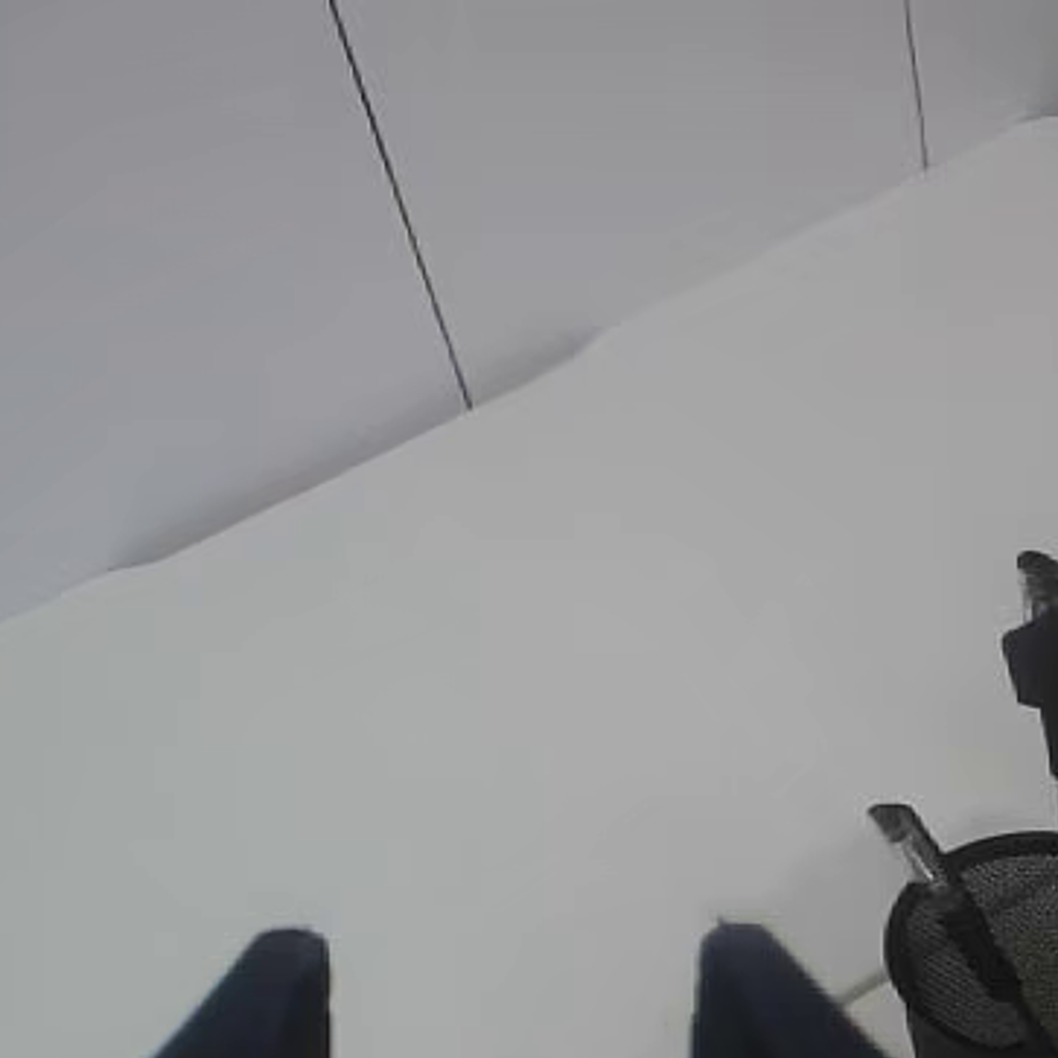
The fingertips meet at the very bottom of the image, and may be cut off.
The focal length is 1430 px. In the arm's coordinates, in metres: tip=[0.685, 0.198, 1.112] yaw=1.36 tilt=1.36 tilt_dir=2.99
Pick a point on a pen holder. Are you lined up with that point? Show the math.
Pen holder: pixel (1053, 1018)
Spot straight below the gripper: below the image
Offset right in the image ≈ 0.093 m
Offset up in the image ≈ 0.216 m
Image right, in the arm's axes = (cos(yaw), sin(yaw)) = (cos(1.36), sin(1.36)) = (0.209, 0.978)
Image up, in the arm's axes = (-sin(yaw), cos(yaw)) = (-0.978, 0.209)
Move = offset right × image right + offset up × image up = 0.093 × (0.209, 0.978) + 0.216 × (-0.978, 0.209) = (-0.192, 0.136) m
Target = tip + move = (0.685, 0.198) + (-0.192, 0.136) = (0.493, 0.334) m
Length of the move = √((-0.192)² + 0.136²) = 0.235 m
Lined up (within 0.02 m)? 0.235 ≥ 0.02, so no
